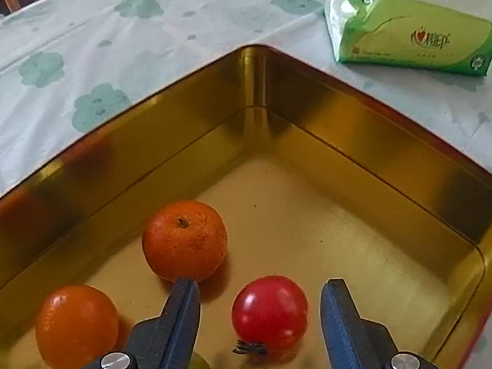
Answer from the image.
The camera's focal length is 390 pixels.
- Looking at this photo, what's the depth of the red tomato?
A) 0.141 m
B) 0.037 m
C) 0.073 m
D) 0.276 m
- A
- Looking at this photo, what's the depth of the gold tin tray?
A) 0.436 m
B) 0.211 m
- B
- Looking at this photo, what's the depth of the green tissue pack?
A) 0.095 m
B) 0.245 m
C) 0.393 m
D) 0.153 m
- B
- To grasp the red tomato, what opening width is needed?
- 0.029 m
